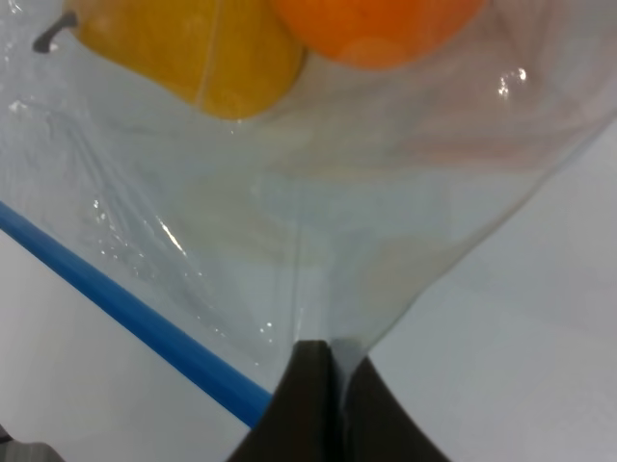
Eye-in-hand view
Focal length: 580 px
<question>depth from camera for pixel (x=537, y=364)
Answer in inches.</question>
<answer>6.0 in</answer>
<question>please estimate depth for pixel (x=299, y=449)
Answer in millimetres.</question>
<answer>79 mm</answer>
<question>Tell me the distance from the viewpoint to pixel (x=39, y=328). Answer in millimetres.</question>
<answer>320 mm</answer>
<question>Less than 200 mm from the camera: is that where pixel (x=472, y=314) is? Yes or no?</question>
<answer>yes</answer>
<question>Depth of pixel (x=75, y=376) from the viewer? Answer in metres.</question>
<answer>0.297 m</answer>
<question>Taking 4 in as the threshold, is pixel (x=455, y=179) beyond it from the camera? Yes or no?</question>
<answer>yes</answer>
